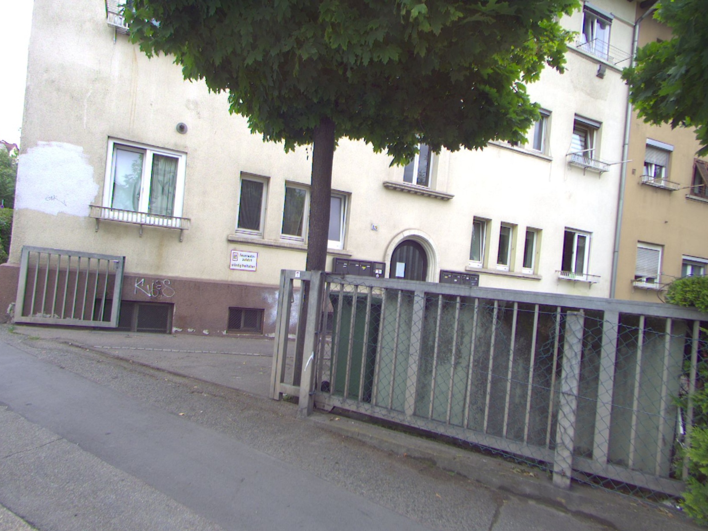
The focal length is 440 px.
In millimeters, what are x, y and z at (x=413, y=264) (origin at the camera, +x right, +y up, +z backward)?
(1525, 14, -11181)

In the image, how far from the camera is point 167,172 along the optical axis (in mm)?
7492

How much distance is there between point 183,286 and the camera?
292 inches

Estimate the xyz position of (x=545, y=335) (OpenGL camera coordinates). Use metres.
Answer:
(1.38, -0.49, -3.16)

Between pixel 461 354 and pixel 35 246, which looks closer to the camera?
pixel 461 354

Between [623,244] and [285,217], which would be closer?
[285,217]

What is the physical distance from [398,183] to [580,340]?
6.80 m

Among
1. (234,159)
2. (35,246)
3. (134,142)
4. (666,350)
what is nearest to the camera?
(666,350)

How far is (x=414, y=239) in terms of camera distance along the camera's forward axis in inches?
379

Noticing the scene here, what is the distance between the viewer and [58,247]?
6669mm

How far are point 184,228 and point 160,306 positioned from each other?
1.37 m

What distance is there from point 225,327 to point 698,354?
6707mm

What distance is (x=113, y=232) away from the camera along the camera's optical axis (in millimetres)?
7036

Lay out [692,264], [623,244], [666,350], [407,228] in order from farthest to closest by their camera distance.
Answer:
1. [692,264]
2. [623,244]
3. [407,228]
4. [666,350]

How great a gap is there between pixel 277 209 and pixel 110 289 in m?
3.12

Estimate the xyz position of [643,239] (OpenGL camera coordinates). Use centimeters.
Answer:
(851, 74, -1309)

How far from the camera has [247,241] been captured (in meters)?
7.94

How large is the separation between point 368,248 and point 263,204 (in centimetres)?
231

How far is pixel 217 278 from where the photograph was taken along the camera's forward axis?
7.76 m

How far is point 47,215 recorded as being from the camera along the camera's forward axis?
662 cm

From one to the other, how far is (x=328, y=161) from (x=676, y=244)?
13.9 meters

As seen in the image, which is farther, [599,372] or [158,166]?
[158,166]

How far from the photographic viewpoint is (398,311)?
3.66m
